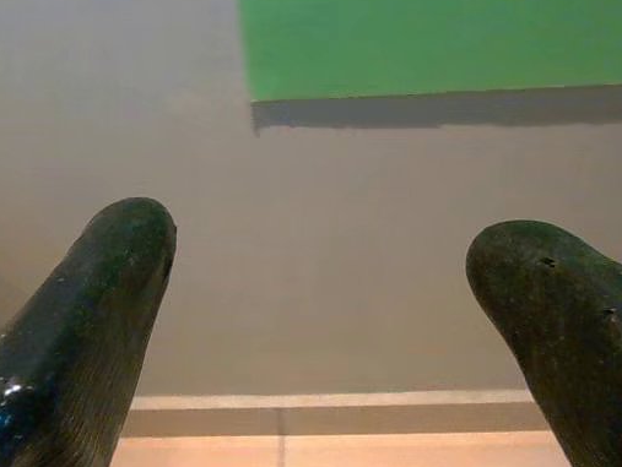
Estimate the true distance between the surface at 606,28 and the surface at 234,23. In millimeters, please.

285

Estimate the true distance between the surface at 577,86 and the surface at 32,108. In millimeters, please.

473

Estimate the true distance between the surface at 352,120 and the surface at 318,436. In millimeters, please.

578

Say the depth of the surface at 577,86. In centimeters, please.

41.9

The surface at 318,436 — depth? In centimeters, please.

82.3

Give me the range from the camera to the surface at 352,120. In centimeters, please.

43.8

